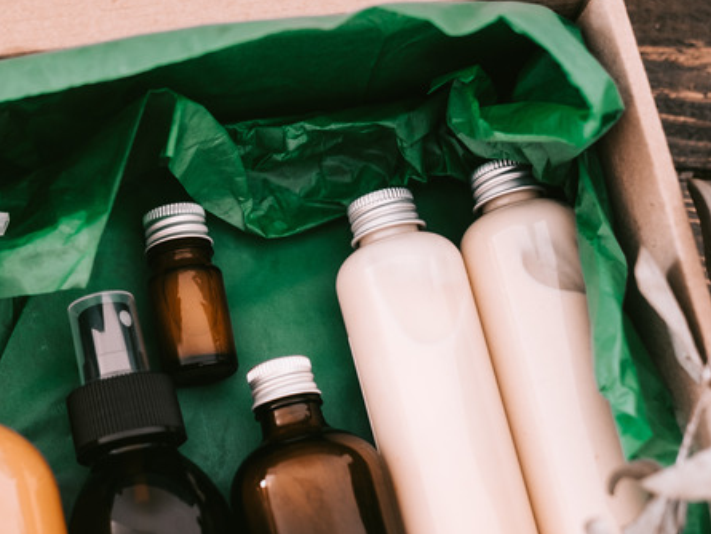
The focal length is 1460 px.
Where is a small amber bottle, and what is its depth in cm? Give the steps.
Pixel: (187, 296)
Opposite edges: (170, 205), (205, 382)
Size in the image = √((205 − 170)² + (382 − 205)²) = 180 px
Actual size ≈ 5.6 cm
Depth = focal length × actual size / size in the image = 1460 × 5.6 / 180 = 45.4 cm
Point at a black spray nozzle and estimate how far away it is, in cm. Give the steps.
Pixel: (117, 381)
Opposite edges: (96, 293), (131, 442)
Size in the image = √((131 − 96)² + (442 − 293)²) = 153 px
Actual size ≈ 4.4 cm
Depth = focal length × actual size / size in the image = 1460 × 4.4 / 153 = 42.0 cm
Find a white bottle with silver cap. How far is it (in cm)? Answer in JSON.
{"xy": [430, 395], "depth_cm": 43.1}
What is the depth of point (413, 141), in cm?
47.5
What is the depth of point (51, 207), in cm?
45.9
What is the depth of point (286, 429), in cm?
43.3
